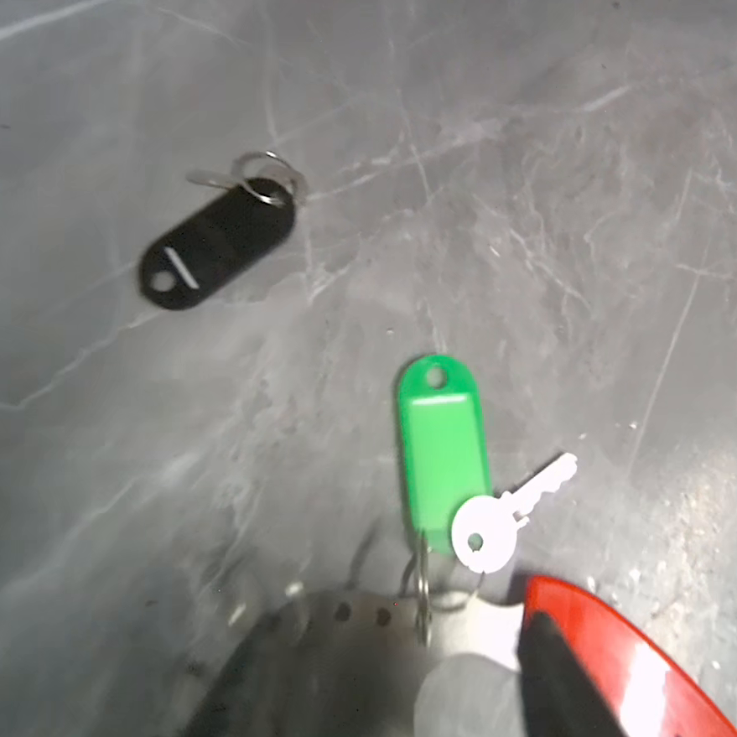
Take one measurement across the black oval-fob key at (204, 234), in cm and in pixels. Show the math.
Physical size ≈ 5.5 cm
Edges: (137, 283), (293, 170)
Size in pixels = √((293 - 137)² + (283 - 170)²) = 193 px
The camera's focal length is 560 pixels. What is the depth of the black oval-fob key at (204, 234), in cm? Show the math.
Distance = focal length × physical size / size in pixels = 560 × 5.5 / 193 = 16.0 cm
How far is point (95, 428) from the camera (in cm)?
14.9
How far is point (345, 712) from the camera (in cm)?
13.1
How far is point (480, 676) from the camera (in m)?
0.136
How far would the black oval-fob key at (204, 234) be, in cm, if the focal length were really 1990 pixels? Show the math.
Distance = focal length × physical size / size in pixels = 1990 × 5.5 / 193 = 56.7 cm
